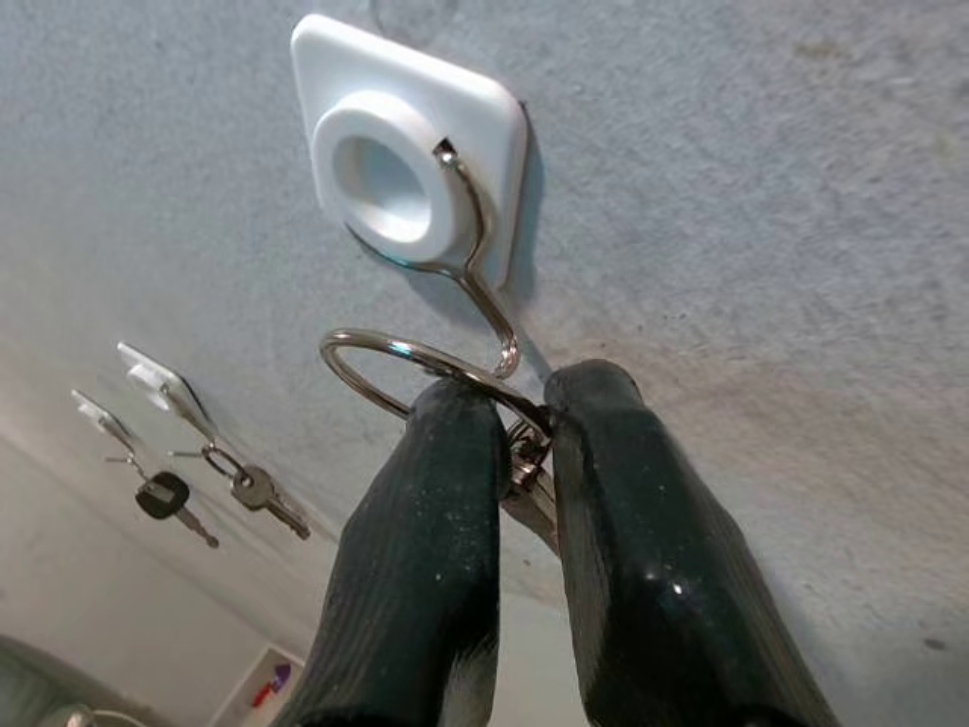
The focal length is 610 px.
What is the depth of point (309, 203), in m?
0.13
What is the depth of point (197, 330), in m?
0.23
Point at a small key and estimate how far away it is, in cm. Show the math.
Position in the image: (253, 488)
Opposite edges: (237, 471), (304, 538)
Size in pixels = sqrt((304 - 237)^2 + (538 - 471)^2) = 95 px
Physical size ≈ 5.4 cm
Depth = focal length * physical size / size in pixels = 610 * 5.4 / 95 = 34.7 cm
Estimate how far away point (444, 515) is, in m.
0.06
